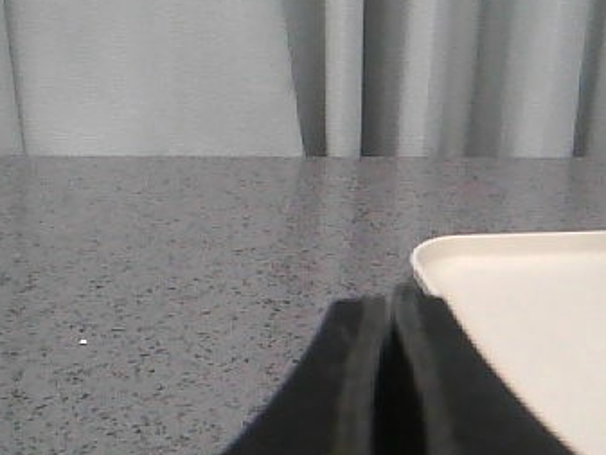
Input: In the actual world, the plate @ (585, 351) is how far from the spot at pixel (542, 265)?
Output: Just about 9cm.
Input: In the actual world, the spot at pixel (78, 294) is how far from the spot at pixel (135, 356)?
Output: Just about 7cm.
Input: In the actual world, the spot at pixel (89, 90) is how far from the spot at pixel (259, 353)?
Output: Just about 32cm.
